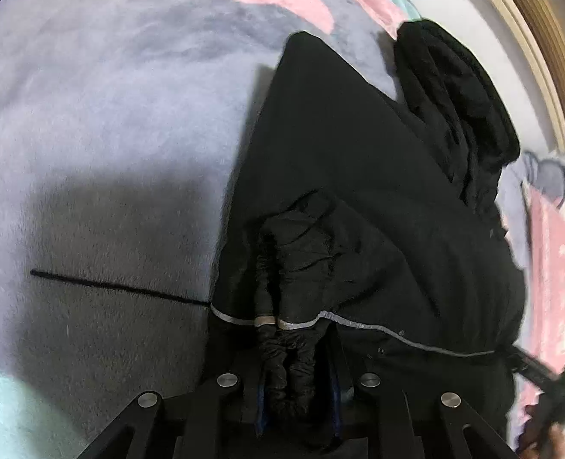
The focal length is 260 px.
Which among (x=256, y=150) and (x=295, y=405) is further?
(x=256, y=150)

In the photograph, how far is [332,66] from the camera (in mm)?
139

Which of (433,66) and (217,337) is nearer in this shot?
(217,337)

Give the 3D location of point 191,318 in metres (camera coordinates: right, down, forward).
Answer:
(-0.043, 0.041, 0.114)

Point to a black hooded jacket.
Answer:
(369, 190)

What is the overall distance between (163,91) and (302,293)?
0.129 m

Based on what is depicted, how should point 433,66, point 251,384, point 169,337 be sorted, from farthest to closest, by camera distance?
point 433,66 > point 169,337 > point 251,384

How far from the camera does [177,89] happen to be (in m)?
0.126

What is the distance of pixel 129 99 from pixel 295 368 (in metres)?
0.151

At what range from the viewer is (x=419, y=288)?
0.458 feet

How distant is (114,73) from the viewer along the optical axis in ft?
0.348

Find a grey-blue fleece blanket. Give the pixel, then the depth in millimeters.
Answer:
[91, 138], 98 millimeters

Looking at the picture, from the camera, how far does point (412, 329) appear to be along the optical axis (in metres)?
0.138

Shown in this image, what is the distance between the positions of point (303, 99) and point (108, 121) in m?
0.102

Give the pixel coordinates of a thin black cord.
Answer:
(112, 285)

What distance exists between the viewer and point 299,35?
0.453 ft

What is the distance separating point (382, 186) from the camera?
0.473 feet

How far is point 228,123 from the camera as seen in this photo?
140mm

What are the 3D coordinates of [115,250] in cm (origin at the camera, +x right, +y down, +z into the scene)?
(-7.5, 0.8, 10.1)

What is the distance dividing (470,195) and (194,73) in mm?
279
